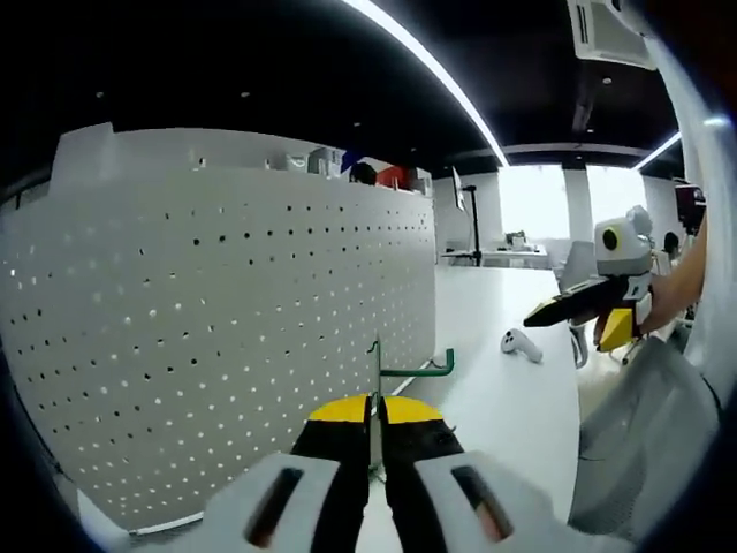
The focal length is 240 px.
The spot at pixel x=499, y=158 is how far from the desk at x=507, y=392 (feet)? 17
what is distance of the spot at pixel x=499, y=158 to the camera
Use feet. 14
How much distance separates the camera from the spot at pixel x=547, y=156 (feet)? 12
How far back from the lens is the spot at pixel x=447, y=282 (feet)? 5
Can you tell me whether the desk at x=507, y=392 or the white controller at x=517, y=345 is closer to the camera? desk
distance camera the spot at pixel x=525, y=204
Use feet. 15
